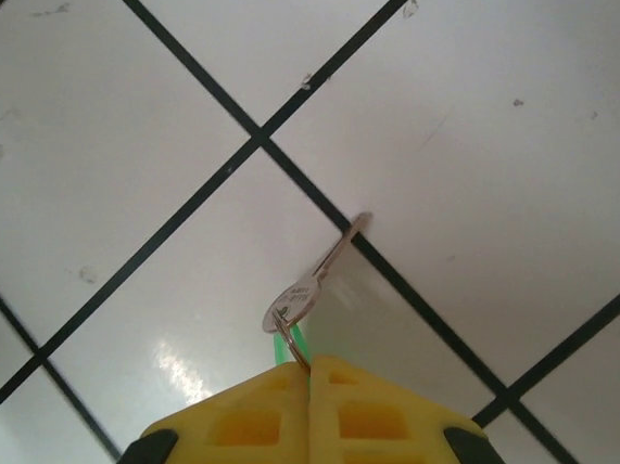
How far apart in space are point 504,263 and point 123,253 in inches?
4.39

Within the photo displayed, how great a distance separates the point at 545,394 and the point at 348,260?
6.2 centimetres

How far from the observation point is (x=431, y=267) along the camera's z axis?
11.9 cm

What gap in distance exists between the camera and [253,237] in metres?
0.13

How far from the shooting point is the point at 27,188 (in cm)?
13.7

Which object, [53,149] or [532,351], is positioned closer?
[532,351]

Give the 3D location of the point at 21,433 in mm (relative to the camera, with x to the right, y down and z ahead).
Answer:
(-94, 65, 136)

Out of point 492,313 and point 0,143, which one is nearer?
point 492,313

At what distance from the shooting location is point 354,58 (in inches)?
4.83

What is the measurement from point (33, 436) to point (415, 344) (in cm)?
12.4

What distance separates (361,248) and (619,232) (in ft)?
0.22

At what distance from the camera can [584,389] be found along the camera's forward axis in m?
0.11

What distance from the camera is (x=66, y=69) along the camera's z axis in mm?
136

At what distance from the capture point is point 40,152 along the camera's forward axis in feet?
0.45

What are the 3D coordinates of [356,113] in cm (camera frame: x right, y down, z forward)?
(1.3, -3.4, 12.2)

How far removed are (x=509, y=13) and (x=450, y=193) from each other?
0.05 meters

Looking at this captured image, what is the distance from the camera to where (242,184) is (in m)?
0.13

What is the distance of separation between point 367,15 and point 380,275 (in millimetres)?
75

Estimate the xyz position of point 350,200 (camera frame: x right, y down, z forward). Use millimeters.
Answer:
(11, -9, 122)

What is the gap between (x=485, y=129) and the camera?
0.12 meters
